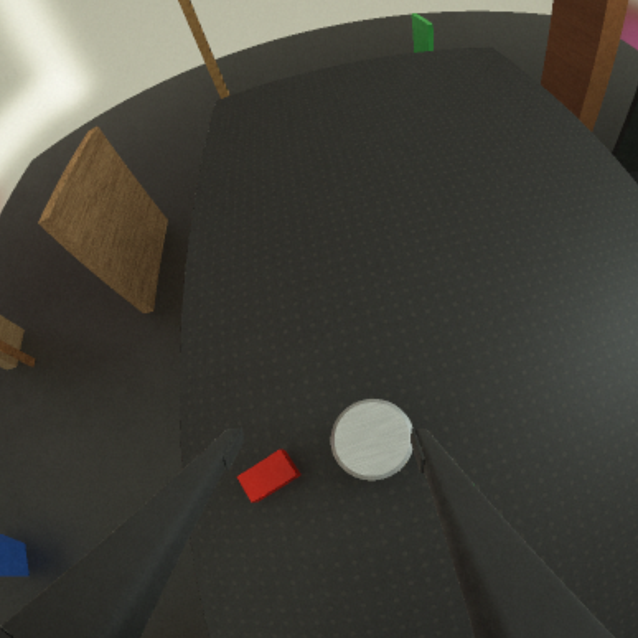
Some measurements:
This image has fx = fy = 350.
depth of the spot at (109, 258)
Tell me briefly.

Maybe 136.9 centimeters.

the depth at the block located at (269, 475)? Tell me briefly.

That's 37.7 centimeters.

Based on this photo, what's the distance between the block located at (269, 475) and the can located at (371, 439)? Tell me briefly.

Straight line: 16.0 centimeters.

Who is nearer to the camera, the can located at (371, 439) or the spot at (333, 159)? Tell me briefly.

Closer: the can located at (371, 439)

